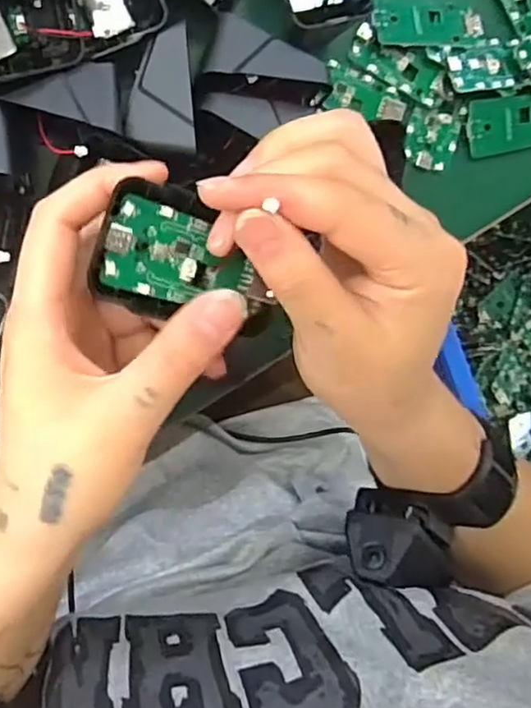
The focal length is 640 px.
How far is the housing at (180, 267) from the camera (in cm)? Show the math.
Edge pixels: (93, 255), (274, 302)
Real size ≈ 6.6 cm
Size in the image = √((274 - 93)² + (302 - 255)²) = 187 px
Distance from the camera = focal length × real size / size in the image = 640 × 6.6 / 187 = 22.6 cm
